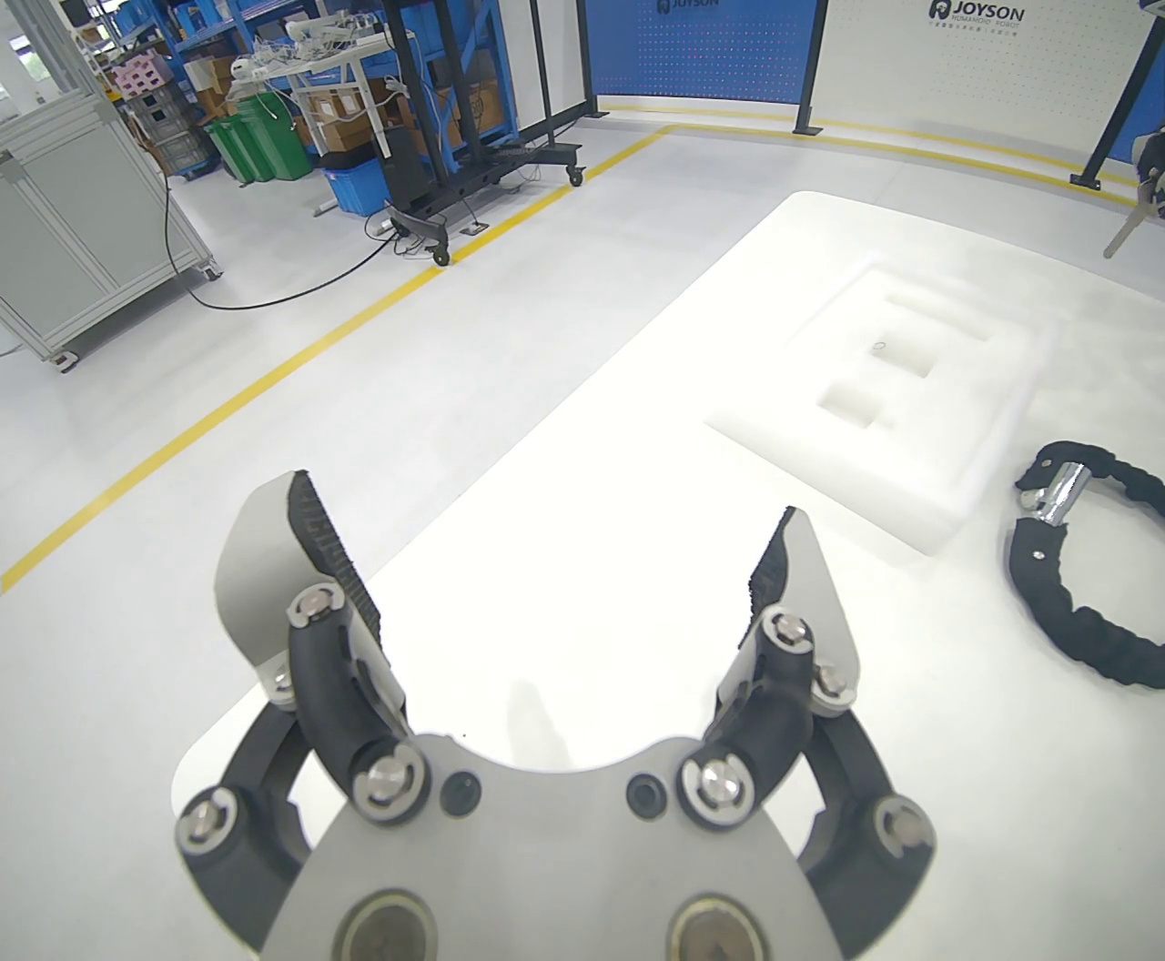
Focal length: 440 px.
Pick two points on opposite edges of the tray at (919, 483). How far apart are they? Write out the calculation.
Actual span ≈ 19.1 cm
Edge pixels: (800, 324), (1007, 447)
Span in the image = √((1007 - 800)² + (447 - 324)²) = 241 px
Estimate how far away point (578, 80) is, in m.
3.052
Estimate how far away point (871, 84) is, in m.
2.168
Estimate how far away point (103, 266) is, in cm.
194.6
